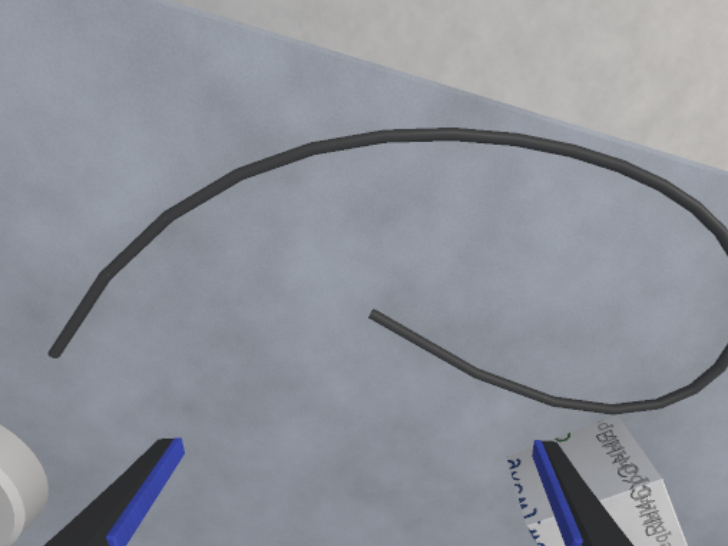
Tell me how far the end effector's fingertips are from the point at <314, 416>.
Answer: 105 millimetres
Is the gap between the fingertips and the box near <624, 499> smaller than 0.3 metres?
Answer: yes
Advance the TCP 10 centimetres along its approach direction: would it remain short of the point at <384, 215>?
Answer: no
